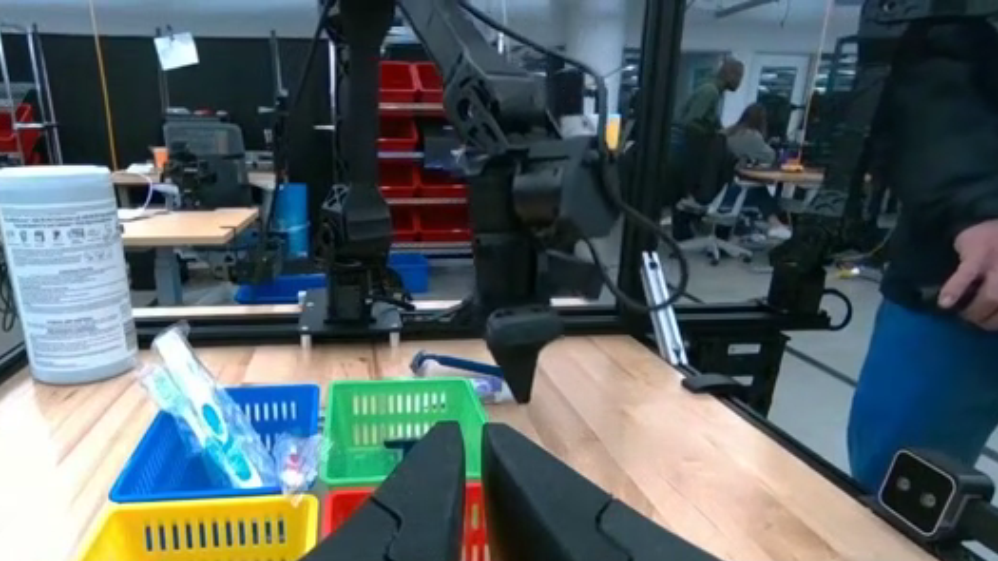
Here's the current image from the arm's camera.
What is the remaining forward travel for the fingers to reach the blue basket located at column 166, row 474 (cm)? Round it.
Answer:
around 24 cm
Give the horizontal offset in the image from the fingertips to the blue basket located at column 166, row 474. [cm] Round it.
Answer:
left: 17 cm
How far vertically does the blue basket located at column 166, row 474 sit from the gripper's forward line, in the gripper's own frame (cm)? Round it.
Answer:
down: 15 cm
